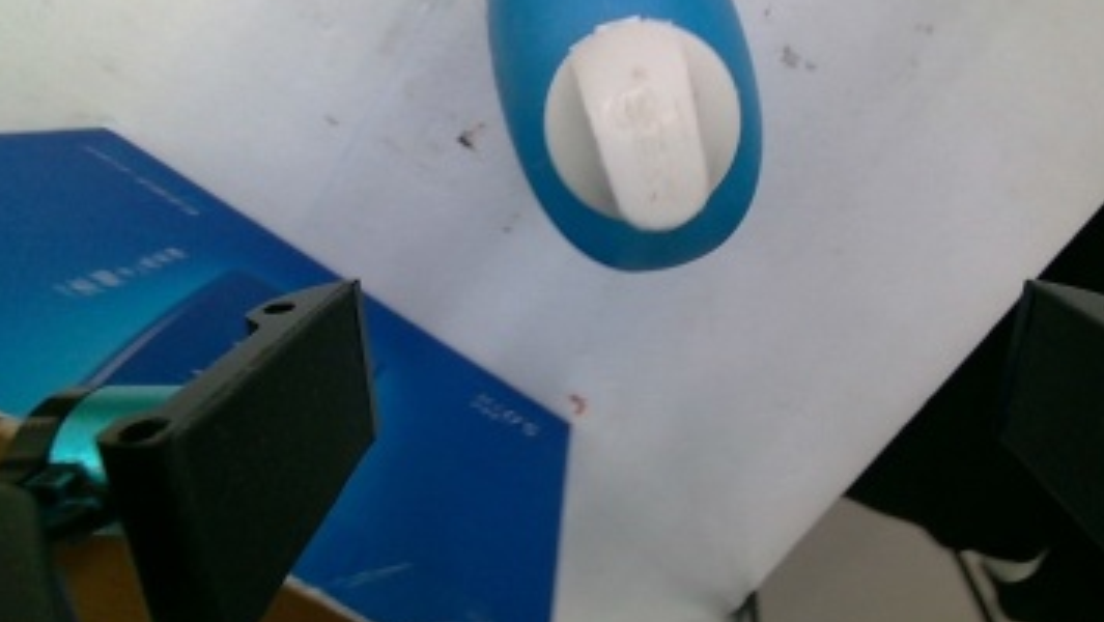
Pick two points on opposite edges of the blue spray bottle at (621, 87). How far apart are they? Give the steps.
Actual size ≈ 4.9 cm
Endpoints: (503, 107), (752, 66)
Size in the image = sqrt((752 - 503)^2 + (107 - 66)^2) = 252 px
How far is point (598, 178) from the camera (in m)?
0.111
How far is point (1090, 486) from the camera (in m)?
0.084
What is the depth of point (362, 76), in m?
0.286
